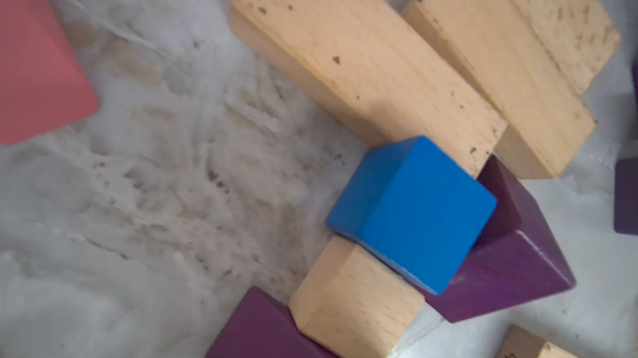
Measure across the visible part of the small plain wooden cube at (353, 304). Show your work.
Physical span ≈ 3.1 cm
Edges: (308, 274), (401, 336)
Apparent span = sqrt((401 - 308)^2 + (336 - 274)^2) = 112 px
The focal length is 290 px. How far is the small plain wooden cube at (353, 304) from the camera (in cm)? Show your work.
Depth = focal length * physical span / apparent span = 290 * 3.1 / 112 = 8.0 cm
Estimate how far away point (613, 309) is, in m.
0.12
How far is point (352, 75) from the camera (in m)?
0.08
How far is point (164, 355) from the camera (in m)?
0.09
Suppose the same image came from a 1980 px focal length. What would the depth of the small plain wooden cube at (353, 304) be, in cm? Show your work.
Depth = focal length * physical span / apparent span = 1980 * 3.1 / 112 = 54.8 cm
